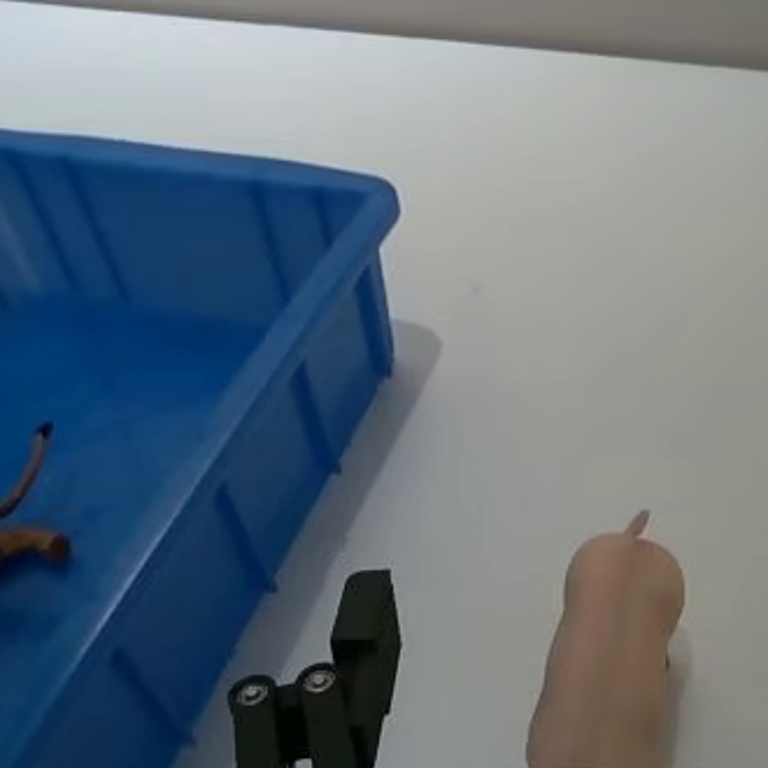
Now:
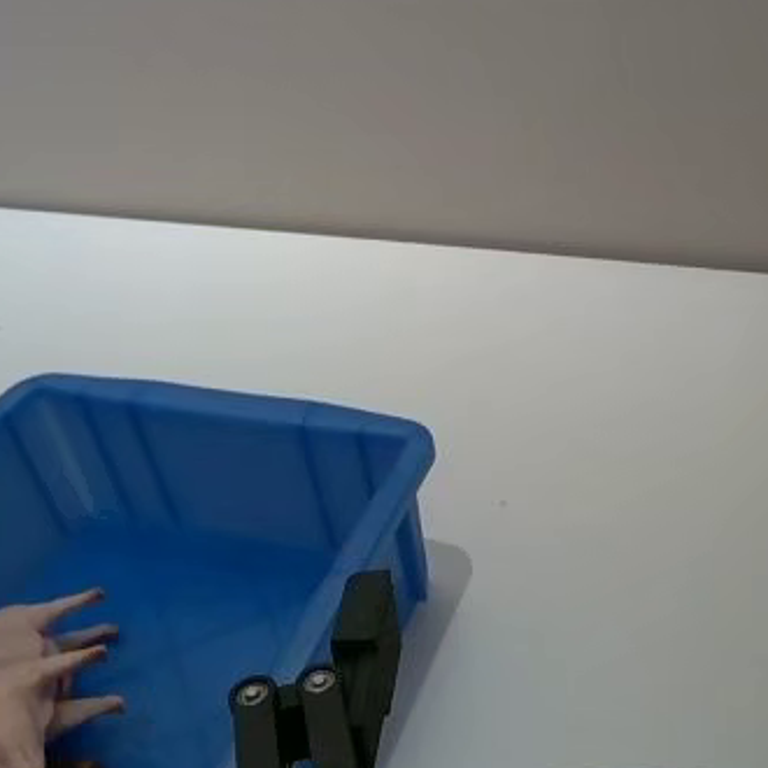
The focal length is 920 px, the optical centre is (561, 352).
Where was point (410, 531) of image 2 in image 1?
[372, 297]
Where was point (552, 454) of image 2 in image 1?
[530, 242]
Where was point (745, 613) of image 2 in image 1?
[729, 396]
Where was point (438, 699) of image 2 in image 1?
[402, 472]
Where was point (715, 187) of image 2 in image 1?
out of view
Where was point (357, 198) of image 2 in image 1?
out of view
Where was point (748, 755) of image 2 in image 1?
[726, 529]
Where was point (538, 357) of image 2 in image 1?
[518, 148]
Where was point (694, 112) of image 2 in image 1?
out of view
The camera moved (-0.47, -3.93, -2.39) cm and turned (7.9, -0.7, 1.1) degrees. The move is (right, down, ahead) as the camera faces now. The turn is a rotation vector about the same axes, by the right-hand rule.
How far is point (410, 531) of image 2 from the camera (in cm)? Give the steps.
Match in image 1: (372, 297)
Lens distortion: small
Corrected for the turn = (372, 297) rotated by (-7.9, 0.7, -1.1) degrees = (384, 428)
Disparity in y = 428 - 531 = -103 px
Pixels from centre = 428 - 352 = 76 px
Depth = (focal length × move down - pixels from centre × move ahead) / disparity = (920 × (-3.93) - 76 × (-2.39)) / (-103) = (-3615.6 - (-181.64)) / (-103) = -3433.96 / (-103) = 33.3 cm
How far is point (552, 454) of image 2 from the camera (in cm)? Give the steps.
Match in image 1: (530, 242)
Lens distortion: small
Corrected for the turn = (530, 242) rotated by (-7.9, 0.7, -1.1) degrees = (541, 370)
Disparity in y = 370 - 454 = -84 px
Pixels from centre = 370 - 352 = 18 px
Depth = (focal length × move down - pixels from centre × move ahead) / disparity = (920 × (-3.93) - 18 × (-2.39)) / (-84) = (-3615.6 - (-43.02)) / (-84) = -3572.58 / (-84) = 42.5 cm
